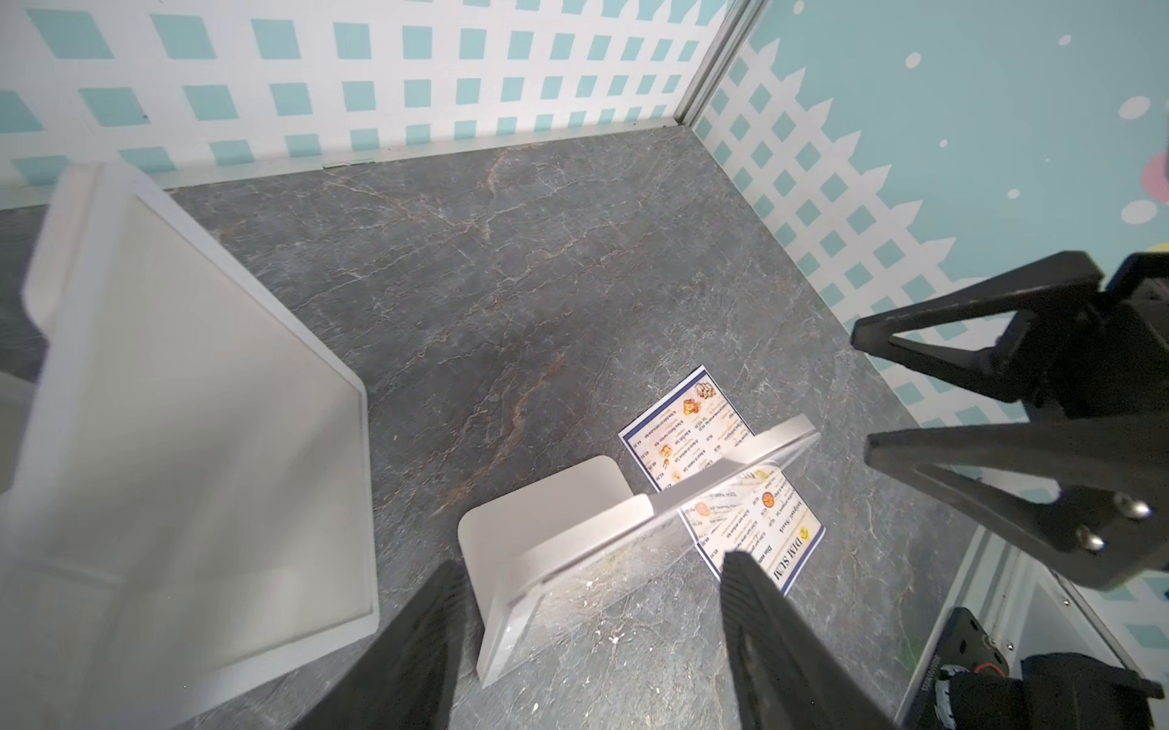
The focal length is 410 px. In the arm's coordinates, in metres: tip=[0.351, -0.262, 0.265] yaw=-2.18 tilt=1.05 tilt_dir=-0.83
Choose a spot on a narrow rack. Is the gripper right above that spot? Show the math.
Narrow rack: at (568, 544)
Going straight down, the gripper lands at: (537, 594)
Offset right in the image ≈ 0.009 m
Offset up in the image ≈ 0.014 m
Image right, in the arm's axes = (cos(yaw), sin(yaw)) = (cos(-2.18), sin(-2.18)) = (-0.572, -0.820)
Image up, in the arm's axes = (-sin(yaw), cos(yaw)) = (0.820, -0.572)
Move = offset right · image right + offset up · image up = 0.009 · (-0.572, -0.820) + 0.014 · (0.820, -0.572) = (0.006, -0.015) m
Goal = tip + move = (0.351, -0.262) + (0.006, -0.015) = (0.357, -0.277) m
Distance to move = √(0.006² + (-0.015)²) = 0.016 m
Lined up (within 0.02 m)? 0.016 < 0.02, so yes
